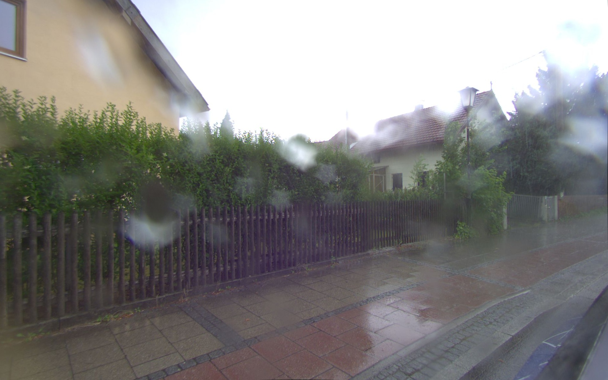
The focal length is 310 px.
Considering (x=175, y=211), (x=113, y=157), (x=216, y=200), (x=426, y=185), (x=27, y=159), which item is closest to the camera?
(x=27, y=159)

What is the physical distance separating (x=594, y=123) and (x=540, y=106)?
11.5 feet

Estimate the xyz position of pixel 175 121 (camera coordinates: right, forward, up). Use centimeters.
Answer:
(-368, 927, 183)

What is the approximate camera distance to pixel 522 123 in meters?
14.8

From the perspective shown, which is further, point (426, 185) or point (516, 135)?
point (516, 135)

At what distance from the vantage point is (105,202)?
364 cm

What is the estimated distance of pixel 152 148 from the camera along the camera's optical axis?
3.92 metres

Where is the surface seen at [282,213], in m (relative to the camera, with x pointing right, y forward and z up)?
(-0.27, 4.87, -0.41)

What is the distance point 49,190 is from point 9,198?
314 mm

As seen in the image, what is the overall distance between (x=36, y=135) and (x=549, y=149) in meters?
16.8

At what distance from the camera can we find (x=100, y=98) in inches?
296

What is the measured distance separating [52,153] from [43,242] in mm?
884

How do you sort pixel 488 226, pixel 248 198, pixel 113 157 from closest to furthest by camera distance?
1. pixel 113 157
2. pixel 248 198
3. pixel 488 226

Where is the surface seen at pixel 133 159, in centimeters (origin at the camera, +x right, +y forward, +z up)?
(-193, 364, 30)

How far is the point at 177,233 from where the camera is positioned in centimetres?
441

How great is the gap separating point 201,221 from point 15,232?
5.94ft

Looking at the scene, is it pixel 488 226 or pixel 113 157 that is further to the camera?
pixel 488 226

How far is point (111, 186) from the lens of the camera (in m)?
3.66

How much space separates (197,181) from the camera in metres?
4.26

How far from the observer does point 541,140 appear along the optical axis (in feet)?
45.7

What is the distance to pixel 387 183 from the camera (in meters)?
21.2

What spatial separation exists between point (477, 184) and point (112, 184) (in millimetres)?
9364

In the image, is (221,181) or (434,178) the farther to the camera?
(434,178)
